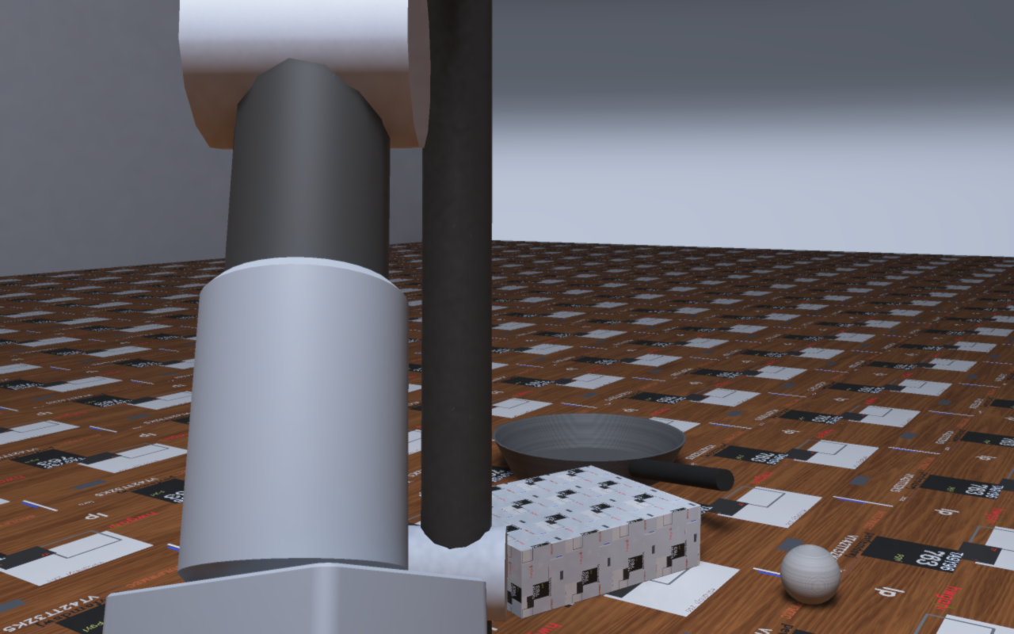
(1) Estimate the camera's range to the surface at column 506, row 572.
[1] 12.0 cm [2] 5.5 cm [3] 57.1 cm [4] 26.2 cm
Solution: 3
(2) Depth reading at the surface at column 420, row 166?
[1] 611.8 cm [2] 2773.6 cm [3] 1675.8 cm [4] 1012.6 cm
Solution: 1
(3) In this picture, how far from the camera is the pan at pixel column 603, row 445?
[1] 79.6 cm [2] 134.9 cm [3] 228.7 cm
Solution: 2
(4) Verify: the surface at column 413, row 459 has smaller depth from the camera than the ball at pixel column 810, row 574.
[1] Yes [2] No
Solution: 2
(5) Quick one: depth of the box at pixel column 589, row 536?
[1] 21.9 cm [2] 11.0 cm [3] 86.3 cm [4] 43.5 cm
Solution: 3
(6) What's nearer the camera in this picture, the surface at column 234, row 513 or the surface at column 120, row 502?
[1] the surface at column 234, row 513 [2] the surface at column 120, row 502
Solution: 1
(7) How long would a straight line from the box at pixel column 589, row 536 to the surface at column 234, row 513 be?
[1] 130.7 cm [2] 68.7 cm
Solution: 2
